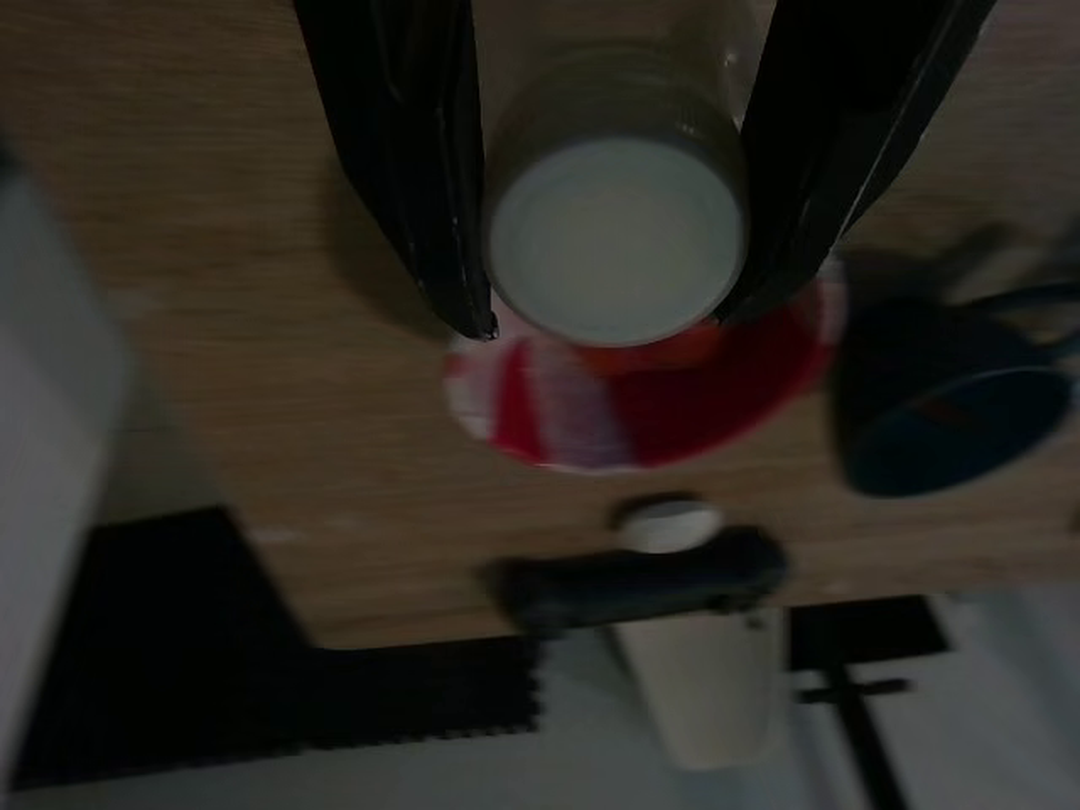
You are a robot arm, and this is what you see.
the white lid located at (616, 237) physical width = 3.2 cm.
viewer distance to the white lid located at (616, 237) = 8.4 cm.
